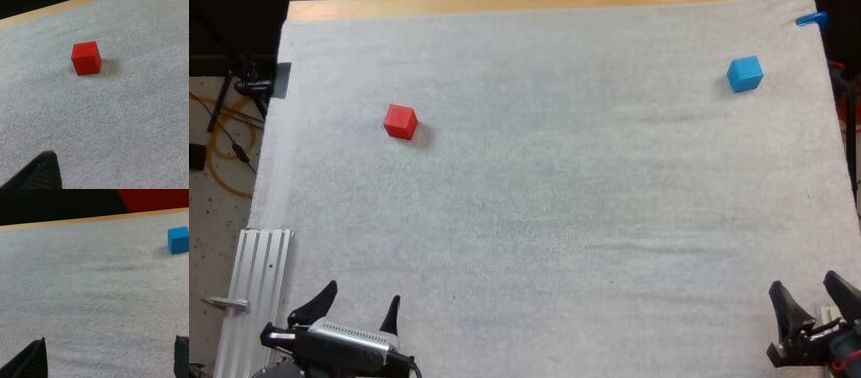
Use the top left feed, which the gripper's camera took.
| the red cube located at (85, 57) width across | 2.0 inches |
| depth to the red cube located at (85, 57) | 18.0 inches |
